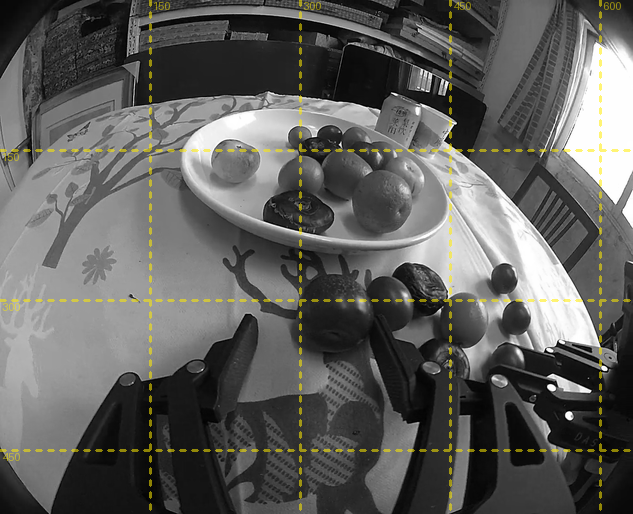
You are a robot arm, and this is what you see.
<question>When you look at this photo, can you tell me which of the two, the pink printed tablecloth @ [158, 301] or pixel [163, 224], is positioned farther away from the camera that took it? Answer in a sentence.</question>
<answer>Depth comparison of the pink printed tablecloth @ [158, 301] and pixel [163, 224]: the farther is pixel [163, 224].</answer>
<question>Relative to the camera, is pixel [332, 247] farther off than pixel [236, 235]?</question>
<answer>no</answer>
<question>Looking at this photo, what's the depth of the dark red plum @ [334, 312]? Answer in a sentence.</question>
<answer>From the viewpoint of this photo, the dark red plum @ [334, 312] is 10.6 centimeters away.</answer>
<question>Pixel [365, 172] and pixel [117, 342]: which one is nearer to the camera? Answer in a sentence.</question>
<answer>Comparing how far pixel [365, 172] and pixel [117, 342] are from the camera, the nearer is pixel [117, 342].</answer>
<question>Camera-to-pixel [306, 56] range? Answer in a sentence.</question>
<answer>The camera's distance to pixel [306, 56] comes out to 76.3 centimeters.</answer>
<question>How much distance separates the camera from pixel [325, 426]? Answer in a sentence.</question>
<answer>From the viewpoint of this photo, pixel [325, 426] is 10.0 centimeters away.</answer>
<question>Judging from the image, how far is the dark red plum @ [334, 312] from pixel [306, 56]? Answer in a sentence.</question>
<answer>The dark red plum @ [334, 312] and pixel [306, 56] are 110.3 centimeters apart.</answer>
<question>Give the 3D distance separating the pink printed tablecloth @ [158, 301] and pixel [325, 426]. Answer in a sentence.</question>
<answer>The straight-line distance between the pink printed tablecloth @ [158, 301] and pixel [325, 426] is 11.4 centimeters.</answer>
